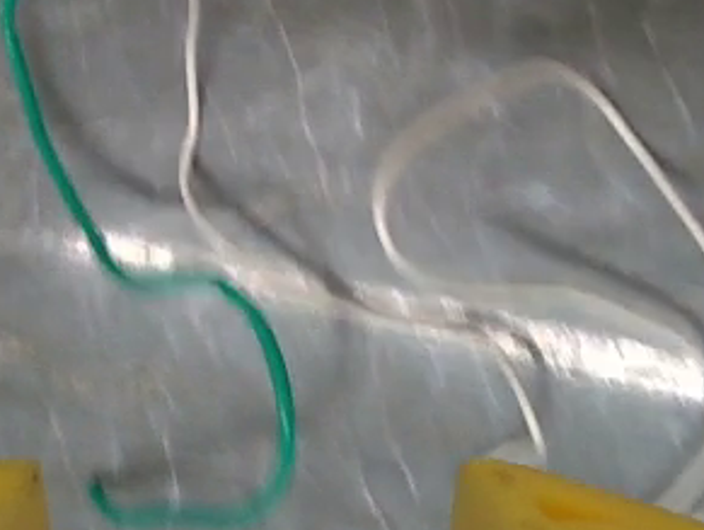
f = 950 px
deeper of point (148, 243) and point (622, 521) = point (148, 243)
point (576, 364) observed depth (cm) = 17.5
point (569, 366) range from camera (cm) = 17.6
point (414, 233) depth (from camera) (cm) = 17.4
